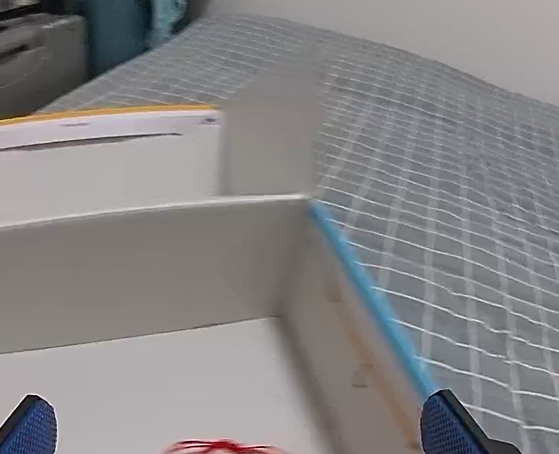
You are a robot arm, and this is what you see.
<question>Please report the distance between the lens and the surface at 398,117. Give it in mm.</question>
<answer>Maybe 880 millimetres.</answer>
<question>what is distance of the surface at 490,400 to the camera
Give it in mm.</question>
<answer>Looks like 334 millimetres.</answer>
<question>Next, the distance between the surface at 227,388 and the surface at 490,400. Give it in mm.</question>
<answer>roughly 221 millimetres</answer>
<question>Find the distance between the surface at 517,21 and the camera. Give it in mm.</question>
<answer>1000 millimetres, roughly.</answer>
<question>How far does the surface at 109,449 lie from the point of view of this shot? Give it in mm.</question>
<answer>Estimated at 251 millimetres.</answer>
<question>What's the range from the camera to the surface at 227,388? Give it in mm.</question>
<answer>About 306 millimetres.</answer>
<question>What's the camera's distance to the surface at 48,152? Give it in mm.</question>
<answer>Roughly 435 millimetres.</answer>
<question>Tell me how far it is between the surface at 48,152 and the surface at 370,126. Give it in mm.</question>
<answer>Roughly 571 millimetres.</answer>
